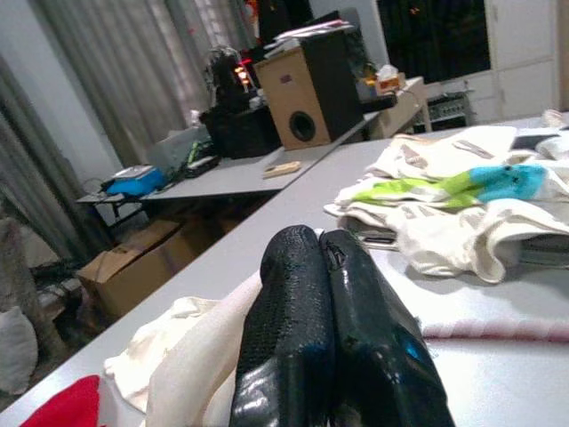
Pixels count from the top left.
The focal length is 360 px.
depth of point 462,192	20in
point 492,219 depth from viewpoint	17in
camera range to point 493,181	19in
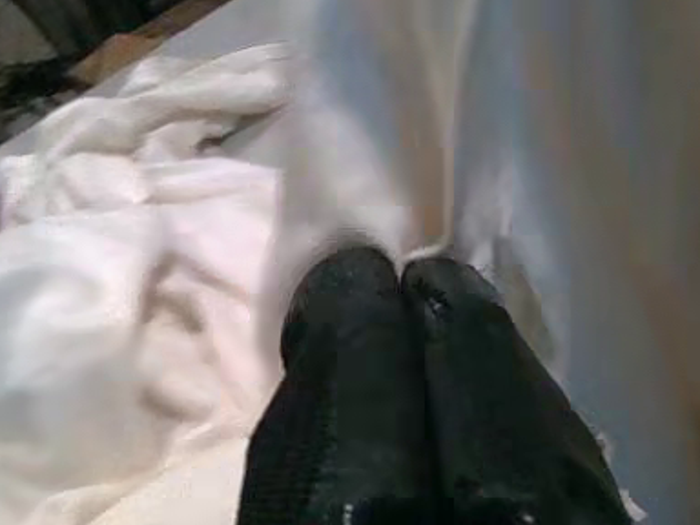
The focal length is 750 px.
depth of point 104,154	17in
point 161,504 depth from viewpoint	8in
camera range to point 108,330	8in
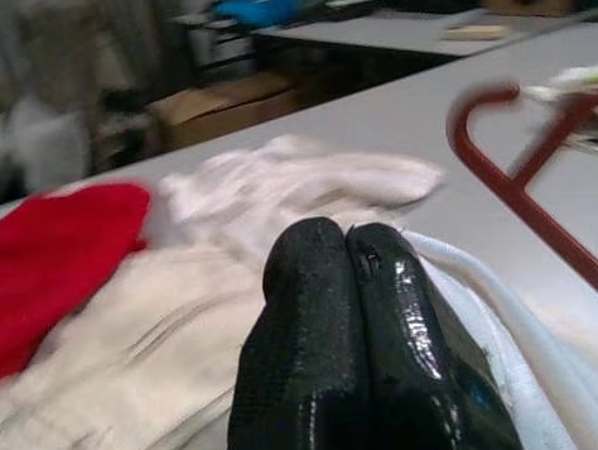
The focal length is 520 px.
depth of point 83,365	9in
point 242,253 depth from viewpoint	15in
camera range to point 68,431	7in
